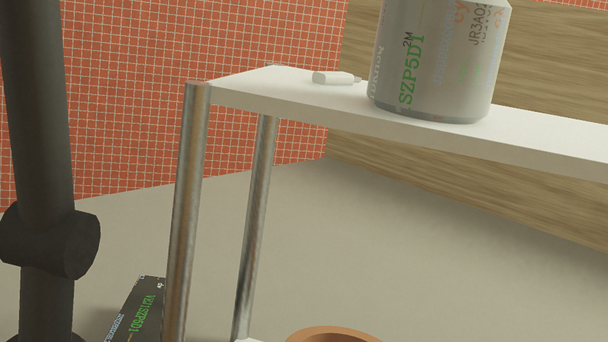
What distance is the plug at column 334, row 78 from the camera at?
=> approximately 20.0 inches
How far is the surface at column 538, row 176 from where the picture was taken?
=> approximately 45.3 inches
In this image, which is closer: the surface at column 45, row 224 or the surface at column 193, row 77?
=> the surface at column 45, row 224
